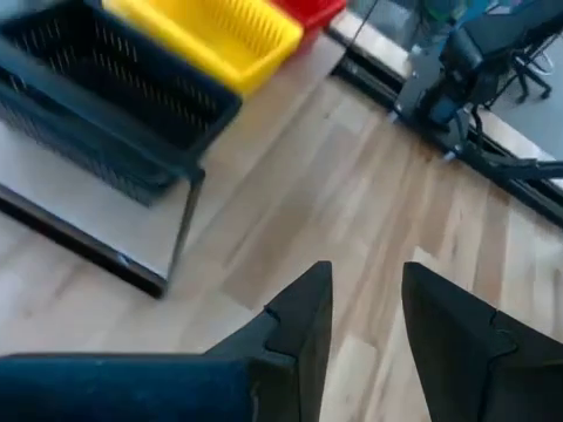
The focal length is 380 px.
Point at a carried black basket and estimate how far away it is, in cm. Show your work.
Location: (95, 68)
Opposite edges: (51, 149), (126, 25)
Apparent span = √((126 - 51)² + (149 - 25)²) = 145 px
Physical span ≈ 11.3 cm
Distance = focal length × physical span / apparent span = 380 × 11.3 / 145 = 29.6 cm
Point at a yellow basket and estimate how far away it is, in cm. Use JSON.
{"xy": [236, 36], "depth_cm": 39.5}
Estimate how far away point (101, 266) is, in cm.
30.8
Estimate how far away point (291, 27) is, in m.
0.376
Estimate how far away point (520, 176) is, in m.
0.585
